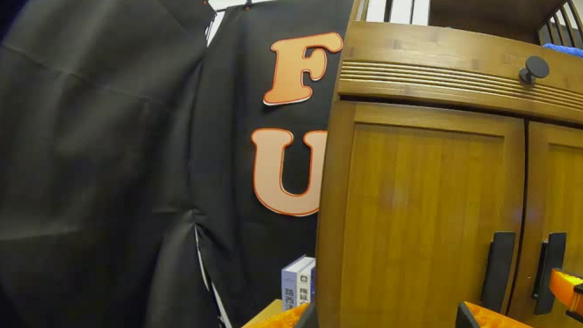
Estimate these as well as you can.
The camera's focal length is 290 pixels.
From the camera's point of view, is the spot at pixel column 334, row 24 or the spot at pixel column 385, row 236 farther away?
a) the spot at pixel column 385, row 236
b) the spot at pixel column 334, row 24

b

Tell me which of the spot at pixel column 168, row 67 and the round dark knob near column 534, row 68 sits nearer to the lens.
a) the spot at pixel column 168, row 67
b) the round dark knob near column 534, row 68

b

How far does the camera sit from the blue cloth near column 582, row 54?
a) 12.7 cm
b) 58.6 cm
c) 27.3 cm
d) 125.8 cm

c

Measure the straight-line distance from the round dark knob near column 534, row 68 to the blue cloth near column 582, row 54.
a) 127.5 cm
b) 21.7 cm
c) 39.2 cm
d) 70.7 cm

b

